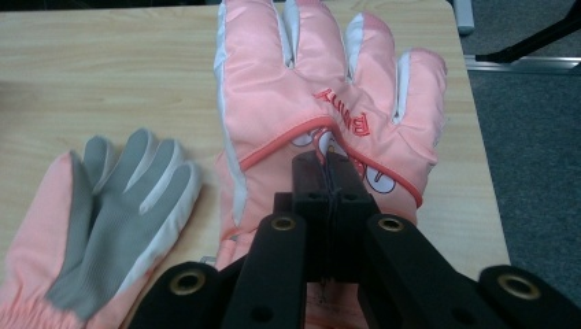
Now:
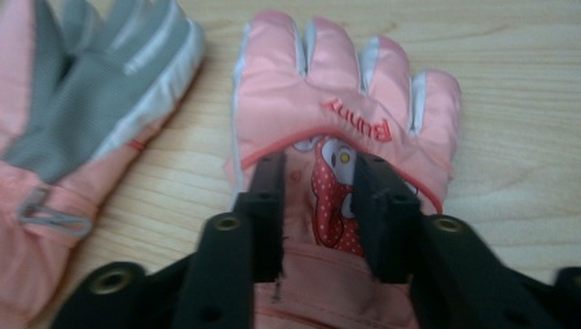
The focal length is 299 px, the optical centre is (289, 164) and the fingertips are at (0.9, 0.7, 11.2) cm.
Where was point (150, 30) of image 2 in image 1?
[158, 170]
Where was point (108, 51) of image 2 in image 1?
[125, 189]
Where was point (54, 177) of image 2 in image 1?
[88, 314]
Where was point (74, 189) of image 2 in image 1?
[103, 321]
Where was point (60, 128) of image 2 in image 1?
[93, 269]
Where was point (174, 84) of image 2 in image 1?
[179, 219]
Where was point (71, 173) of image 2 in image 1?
[101, 308]
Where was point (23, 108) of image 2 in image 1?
[63, 253]
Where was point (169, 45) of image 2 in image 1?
[174, 186]
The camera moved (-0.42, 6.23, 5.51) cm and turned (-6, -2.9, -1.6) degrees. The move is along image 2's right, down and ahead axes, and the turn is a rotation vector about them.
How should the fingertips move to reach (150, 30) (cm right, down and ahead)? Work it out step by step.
In image 1: (158, 170)
Lens distortion: small
Corrected for the turn = (158, 170) rotated by (6, 2.9, 1.6) degrees = (176, 135)
Parallax in y = 135 - 30 = 105 px
Pixels from centre = 135 - 164 = -29 px
Depth = (focal length * move down - pixels from centre * move ahead) / parallax = (299 * 6.23 - (-29) * 5.51) / 105 = (1862.77 - (-159.79)) / 105 = 2022.56 / 105 = 19.3 cm
Right of the camera ~ -9.1 cm
Down from the camera ~ -8.7 cm
From the fingertips = (right, down, depth) - fingertips = (-9.1, -8.7, 19.3) - (0.9, 0.7, 11.2) = (-10.0, -9.4, 8.1) cm
Between the fingers? no
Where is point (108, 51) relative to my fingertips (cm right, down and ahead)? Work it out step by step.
In image 1: (125, 189)
Lens distortion: small
Corrected for the turn = (125, 189) rotated by (6, 2.9, 1.6) degrees = (144, 153)
Parallax in y = 153 - 51 = 102 px
Pixels from centre = 153 - 164 = -11 px
Depth = (focal length * move down - pixels from centre * move ahead) / parallax = (299 * 6.23 - (-11) * 5.51) / 102 = (1862.77 - (-60.61)) / 102 = 1923.38 / 102 = 18.9 cm
Right of the camera ~ -11.6 cm
Down from the camera ~ -7.2 cm
From the fingertips = (right, down, depth) - fingertips = (-11.6, -7.2, 18.9) - (0.9, 0.7, 11.2) = (-12.5, -7.9, 7.7) cm
Between the fingers? no
